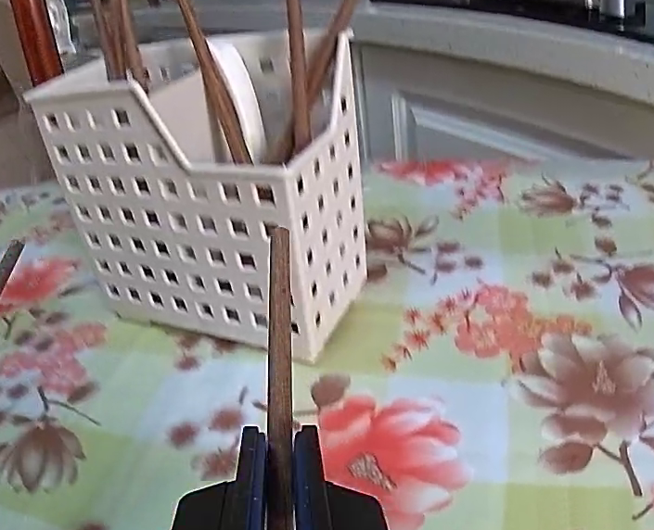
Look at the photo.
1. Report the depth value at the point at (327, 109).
In this image, the depth of the point at (327, 109) is roughly 27.2 centimeters.
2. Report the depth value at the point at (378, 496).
In this image, the depth of the point at (378, 496) is roughly 21.7 centimeters.
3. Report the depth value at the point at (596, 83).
In this image, the depth of the point at (596, 83) is roughly 46.3 centimeters.
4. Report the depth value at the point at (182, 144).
In this image, the depth of the point at (182, 144) is roughly 26.5 centimeters.
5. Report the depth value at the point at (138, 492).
In this image, the depth of the point at (138, 492) is roughly 22.6 centimeters.
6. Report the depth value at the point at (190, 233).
In this image, the depth of the point at (190, 233) is roughly 26.5 centimeters.
